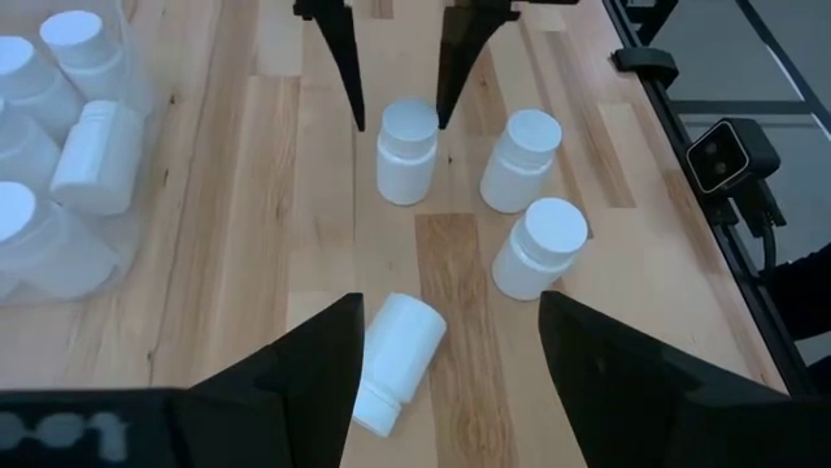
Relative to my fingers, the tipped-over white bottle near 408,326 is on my left.
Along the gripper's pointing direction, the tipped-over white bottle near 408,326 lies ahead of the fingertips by 10.3 cm.
